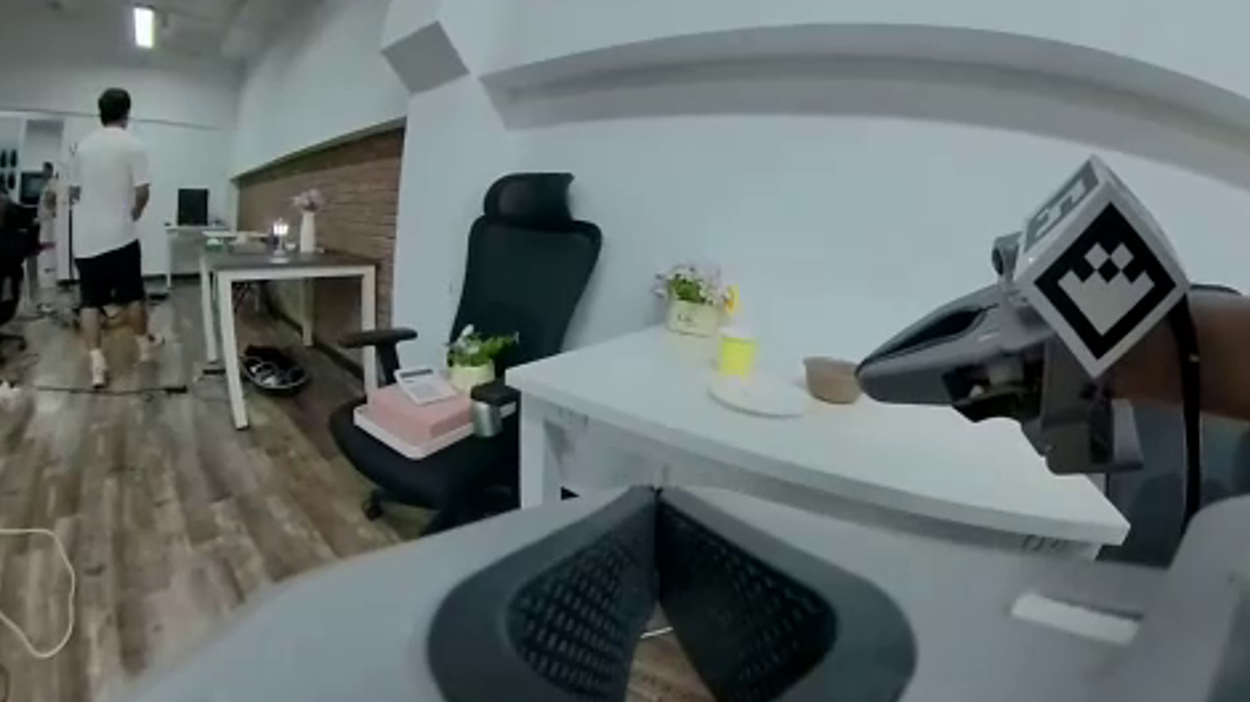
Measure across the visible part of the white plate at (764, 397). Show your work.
True size: about 14.2 cm
Edge pixels: (711, 385), (807, 406)
Size in pixels = sqrt((807 - 711)^2 + (406 - 385)^2) = 98 px
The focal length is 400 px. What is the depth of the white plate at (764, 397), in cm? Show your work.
Depth = focal length * true size / size in pixels = 400 * 14.2 / 98 = 58.0 cm
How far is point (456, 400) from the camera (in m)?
0.943
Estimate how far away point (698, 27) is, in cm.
85.9
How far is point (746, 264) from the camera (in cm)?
100.5
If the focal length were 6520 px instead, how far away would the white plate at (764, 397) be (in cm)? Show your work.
Depth = focal length * true size / size in pixels = 6520 * 14.2 / 98 = 944.7 cm
